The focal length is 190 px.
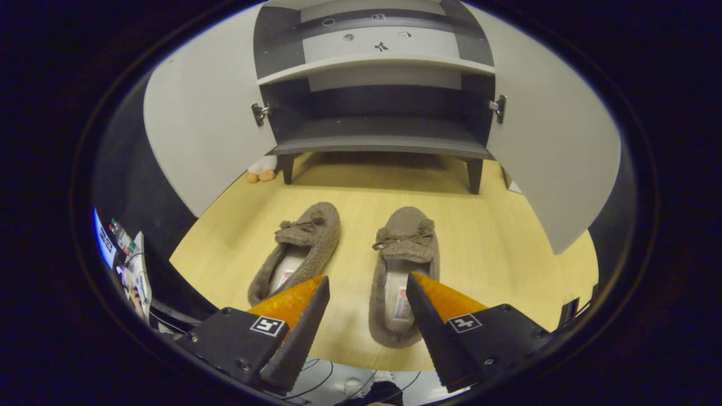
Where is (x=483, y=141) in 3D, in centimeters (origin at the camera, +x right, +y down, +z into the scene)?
(25.2, -15.3, 28.5)

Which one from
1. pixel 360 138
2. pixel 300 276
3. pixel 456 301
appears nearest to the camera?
pixel 456 301

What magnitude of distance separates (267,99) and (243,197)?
315 millimetres

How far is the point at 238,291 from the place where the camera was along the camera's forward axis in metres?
0.23

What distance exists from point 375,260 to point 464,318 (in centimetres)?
21.3

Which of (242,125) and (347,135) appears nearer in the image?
(242,125)

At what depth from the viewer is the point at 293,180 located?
475 millimetres

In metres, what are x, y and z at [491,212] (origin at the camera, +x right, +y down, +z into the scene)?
(0.279, 0.014, 0.316)

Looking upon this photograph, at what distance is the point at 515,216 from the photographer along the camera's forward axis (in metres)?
0.30

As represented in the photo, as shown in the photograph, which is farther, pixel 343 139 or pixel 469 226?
pixel 343 139

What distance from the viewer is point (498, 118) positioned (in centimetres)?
20.0

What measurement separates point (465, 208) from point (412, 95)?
438 millimetres

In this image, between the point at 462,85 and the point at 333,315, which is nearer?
the point at 333,315

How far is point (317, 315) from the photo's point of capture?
0.10m

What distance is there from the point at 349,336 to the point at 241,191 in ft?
1.71

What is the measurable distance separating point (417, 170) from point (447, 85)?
368 mm

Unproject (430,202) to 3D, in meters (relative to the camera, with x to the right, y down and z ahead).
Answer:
(0.143, -0.011, 0.357)

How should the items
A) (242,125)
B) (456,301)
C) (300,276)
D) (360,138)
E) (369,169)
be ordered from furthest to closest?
(369,169)
(360,138)
(242,125)
(300,276)
(456,301)

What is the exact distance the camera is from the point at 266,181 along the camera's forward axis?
0.49m

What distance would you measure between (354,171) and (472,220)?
322 mm

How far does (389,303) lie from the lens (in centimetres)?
19.5

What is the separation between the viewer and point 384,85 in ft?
1.49

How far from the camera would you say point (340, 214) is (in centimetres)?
35.7
